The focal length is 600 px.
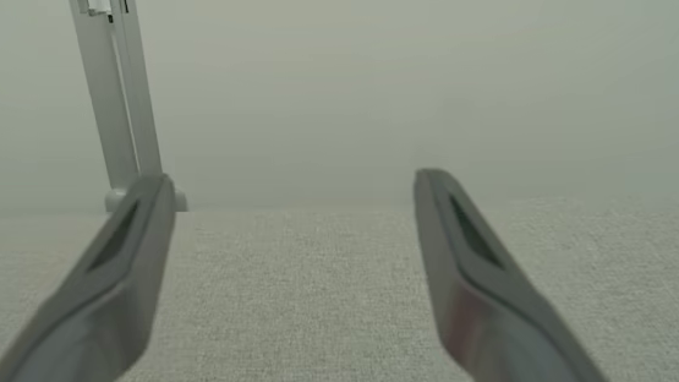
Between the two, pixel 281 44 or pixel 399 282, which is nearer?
pixel 399 282

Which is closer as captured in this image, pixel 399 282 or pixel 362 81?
pixel 399 282

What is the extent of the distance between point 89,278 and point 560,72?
27.90 inches

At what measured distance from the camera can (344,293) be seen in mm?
361

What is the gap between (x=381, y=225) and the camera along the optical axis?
0.442m

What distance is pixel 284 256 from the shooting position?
1.321 ft

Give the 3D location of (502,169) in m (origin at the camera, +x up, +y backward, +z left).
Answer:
(0.028, -0.770, -0.198)

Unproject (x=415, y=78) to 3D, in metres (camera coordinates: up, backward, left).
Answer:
(0.131, -0.712, -0.088)

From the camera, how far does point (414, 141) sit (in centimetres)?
74.9

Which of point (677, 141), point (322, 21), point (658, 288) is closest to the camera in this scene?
point (658, 288)

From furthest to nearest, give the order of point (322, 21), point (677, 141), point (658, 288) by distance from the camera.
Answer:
1. point (677, 141)
2. point (322, 21)
3. point (658, 288)

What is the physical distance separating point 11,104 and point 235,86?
0.287 meters

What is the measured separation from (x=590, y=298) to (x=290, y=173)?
46.1 centimetres

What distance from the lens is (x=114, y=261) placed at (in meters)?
0.087

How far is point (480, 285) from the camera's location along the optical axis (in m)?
0.086

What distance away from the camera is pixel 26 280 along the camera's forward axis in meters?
0.374

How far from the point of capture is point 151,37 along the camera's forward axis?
2.230ft

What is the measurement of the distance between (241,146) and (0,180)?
12.99 inches

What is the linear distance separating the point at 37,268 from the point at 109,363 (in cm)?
35.4

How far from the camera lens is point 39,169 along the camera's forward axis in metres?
0.754

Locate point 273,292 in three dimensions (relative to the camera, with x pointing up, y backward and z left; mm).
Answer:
(-60, -363, 40)

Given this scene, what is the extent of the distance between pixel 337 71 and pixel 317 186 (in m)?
0.154
